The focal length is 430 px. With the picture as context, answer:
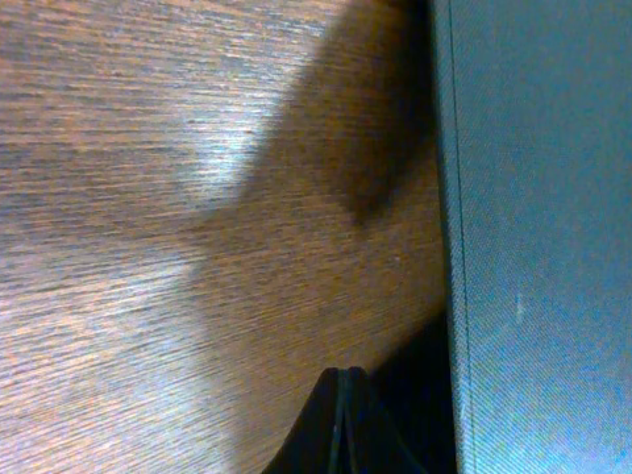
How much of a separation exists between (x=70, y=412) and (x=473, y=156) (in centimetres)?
10.8

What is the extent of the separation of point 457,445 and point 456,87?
3.14 inches

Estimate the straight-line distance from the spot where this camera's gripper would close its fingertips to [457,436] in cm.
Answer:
2.9

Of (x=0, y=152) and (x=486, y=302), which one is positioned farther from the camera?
(x=486, y=302)

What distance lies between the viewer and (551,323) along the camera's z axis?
0.369 feet

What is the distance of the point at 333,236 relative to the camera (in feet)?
0.390

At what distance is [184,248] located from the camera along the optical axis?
0.096 m

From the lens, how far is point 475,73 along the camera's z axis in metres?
0.091

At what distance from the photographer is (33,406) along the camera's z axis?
0.313ft

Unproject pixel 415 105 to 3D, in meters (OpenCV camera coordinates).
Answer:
(0.026, -0.035, 0.112)

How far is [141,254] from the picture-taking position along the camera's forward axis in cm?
9.2

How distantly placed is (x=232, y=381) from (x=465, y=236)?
0.078 m

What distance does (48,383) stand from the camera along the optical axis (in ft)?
0.311

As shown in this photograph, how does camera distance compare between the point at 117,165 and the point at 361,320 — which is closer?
the point at 117,165

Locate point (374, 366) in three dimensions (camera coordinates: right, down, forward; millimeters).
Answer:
(23, 51, 165)

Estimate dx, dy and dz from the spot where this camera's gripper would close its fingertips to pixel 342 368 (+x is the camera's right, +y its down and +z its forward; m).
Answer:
(0.004, 0.013, 0.059)

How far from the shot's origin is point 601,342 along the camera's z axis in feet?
0.424

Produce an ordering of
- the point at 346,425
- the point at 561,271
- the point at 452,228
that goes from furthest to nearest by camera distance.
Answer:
the point at 561,271
the point at 452,228
the point at 346,425

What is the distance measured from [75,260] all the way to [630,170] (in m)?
0.164

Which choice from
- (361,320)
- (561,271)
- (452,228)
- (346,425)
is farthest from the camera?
(361,320)

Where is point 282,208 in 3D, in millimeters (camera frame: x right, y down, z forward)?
(-8, -7, 105)

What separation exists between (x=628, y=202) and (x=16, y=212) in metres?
0.169

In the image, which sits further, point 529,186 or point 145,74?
point 529,186

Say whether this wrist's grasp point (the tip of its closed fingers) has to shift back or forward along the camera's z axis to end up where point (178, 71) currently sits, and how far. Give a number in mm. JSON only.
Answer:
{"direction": "back", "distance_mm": 17}

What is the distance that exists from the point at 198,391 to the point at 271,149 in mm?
71

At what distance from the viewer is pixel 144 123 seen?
7.9cm

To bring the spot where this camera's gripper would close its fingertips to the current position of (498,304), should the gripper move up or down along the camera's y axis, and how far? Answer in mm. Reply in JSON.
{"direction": "up", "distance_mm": 18}
